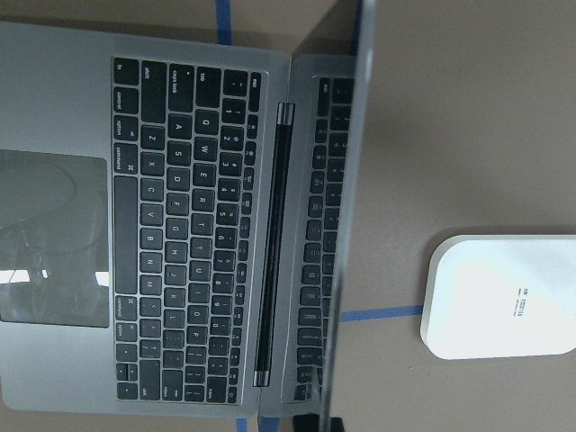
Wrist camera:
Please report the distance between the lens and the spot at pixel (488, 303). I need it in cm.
About 38.2cm
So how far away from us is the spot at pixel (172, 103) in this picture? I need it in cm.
About 29.1cm
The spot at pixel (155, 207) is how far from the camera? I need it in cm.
About 30.9cm
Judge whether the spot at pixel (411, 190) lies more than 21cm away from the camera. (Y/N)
Y
